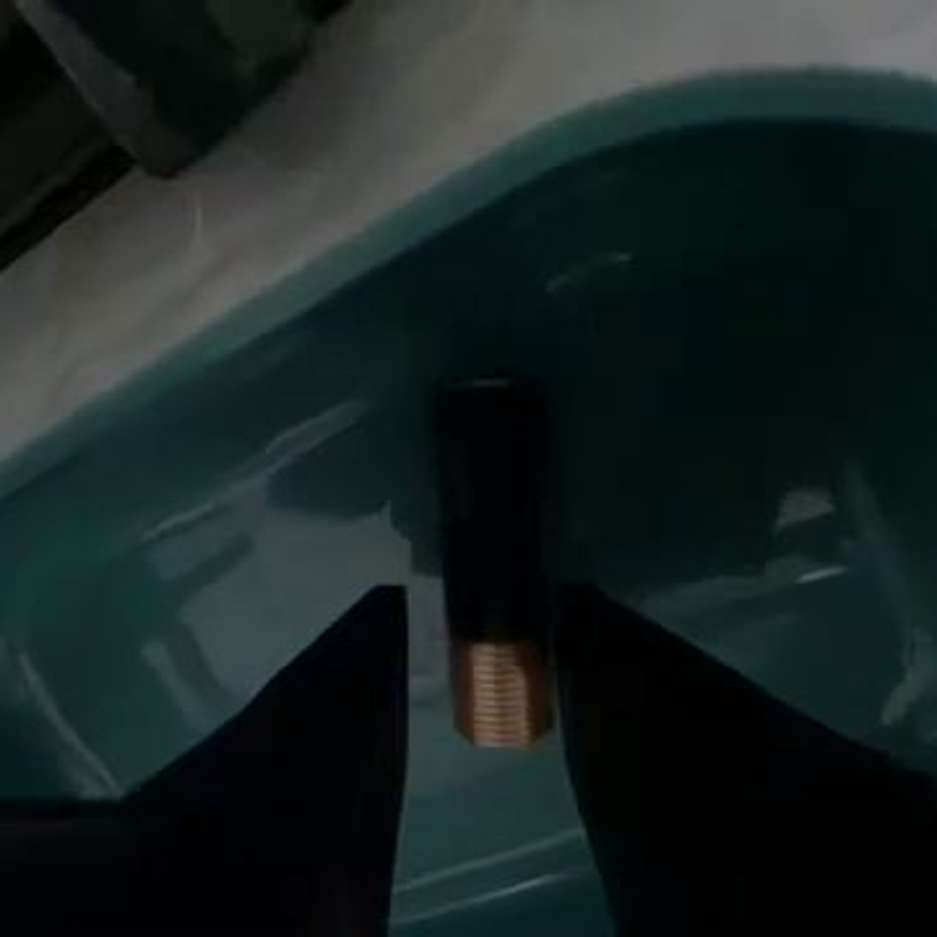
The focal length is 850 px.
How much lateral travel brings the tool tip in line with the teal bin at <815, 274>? From here, 33 millimeters right.
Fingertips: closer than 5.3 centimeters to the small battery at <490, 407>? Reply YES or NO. YES
